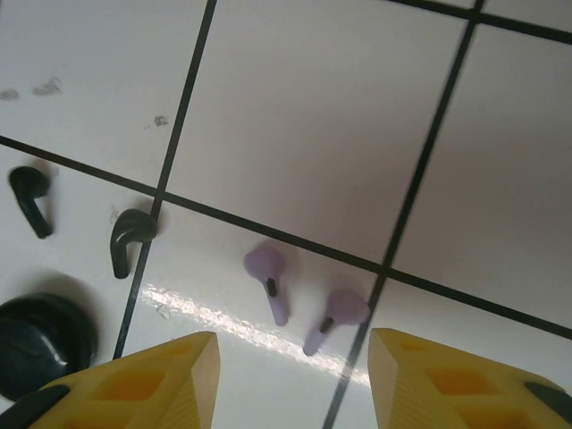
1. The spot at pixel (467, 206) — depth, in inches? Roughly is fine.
5
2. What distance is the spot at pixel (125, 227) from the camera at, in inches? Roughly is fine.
6
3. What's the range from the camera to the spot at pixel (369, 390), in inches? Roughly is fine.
6
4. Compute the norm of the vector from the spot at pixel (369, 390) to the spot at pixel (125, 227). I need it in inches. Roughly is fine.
5
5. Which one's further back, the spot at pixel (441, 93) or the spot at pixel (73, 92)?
spot at pixel (73, 92)
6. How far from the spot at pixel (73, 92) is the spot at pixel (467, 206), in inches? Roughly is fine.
7
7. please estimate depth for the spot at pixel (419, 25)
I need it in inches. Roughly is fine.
5
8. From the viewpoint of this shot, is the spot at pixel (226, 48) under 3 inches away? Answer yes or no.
no
